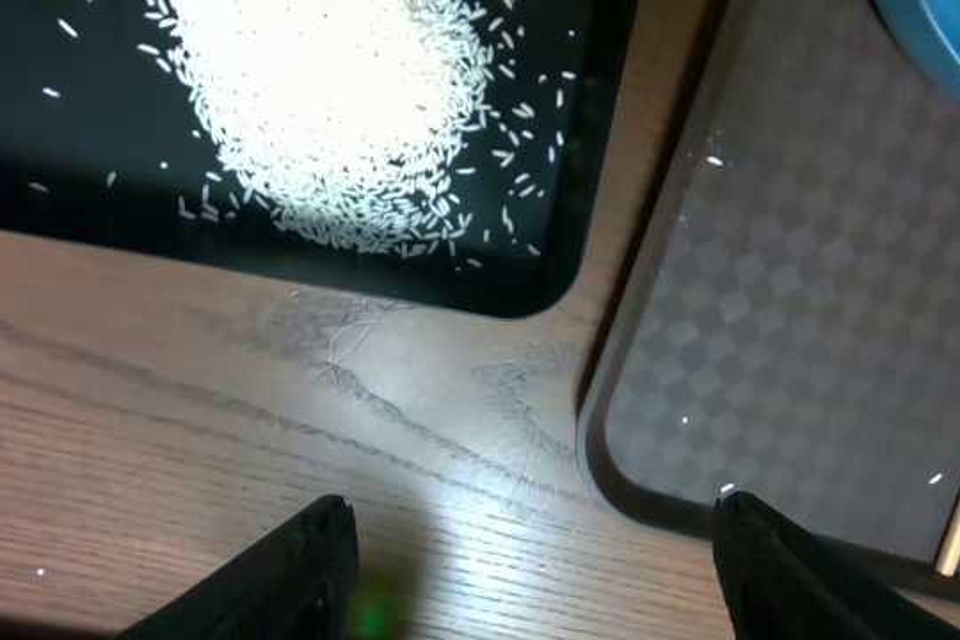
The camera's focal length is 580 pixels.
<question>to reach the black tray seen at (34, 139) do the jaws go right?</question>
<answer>No.</answer>
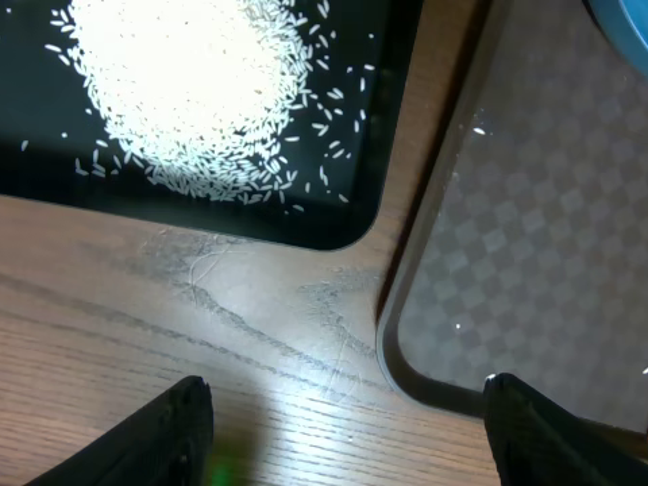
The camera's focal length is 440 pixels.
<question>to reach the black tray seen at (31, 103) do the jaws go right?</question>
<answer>No.</answer>
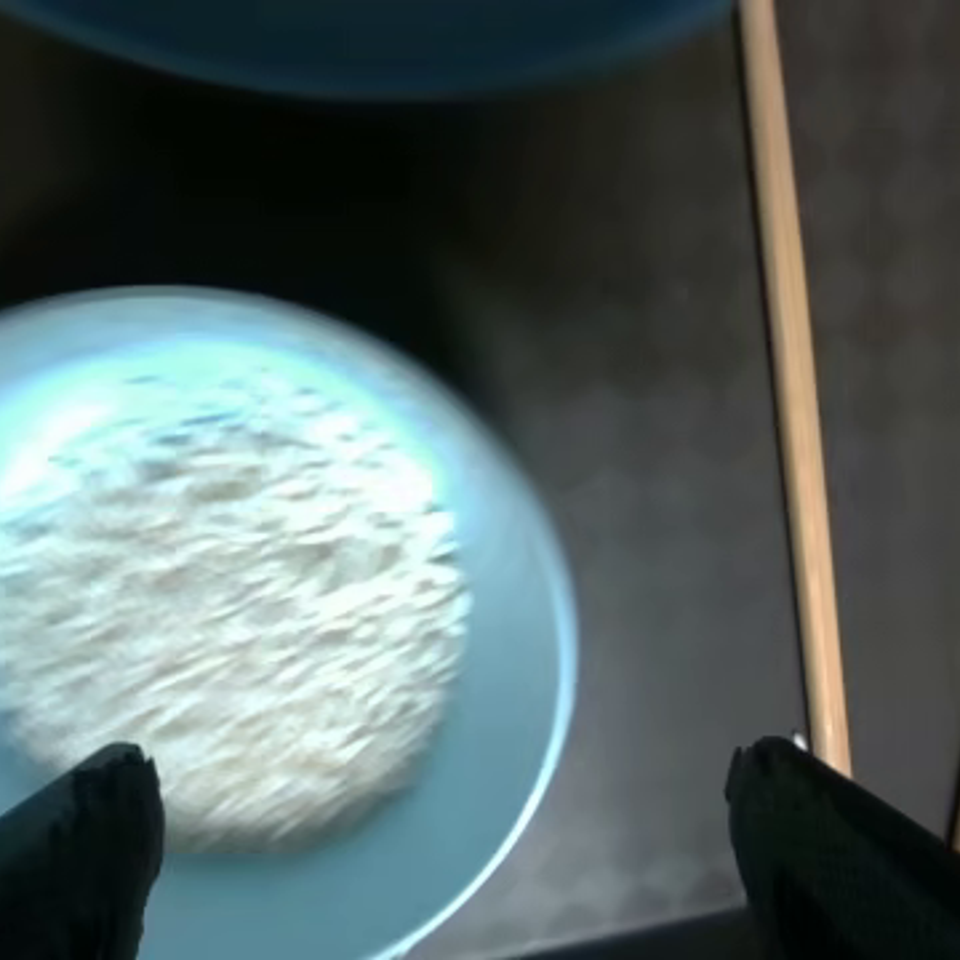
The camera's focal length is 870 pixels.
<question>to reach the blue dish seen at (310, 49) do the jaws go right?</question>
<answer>No.</answer>
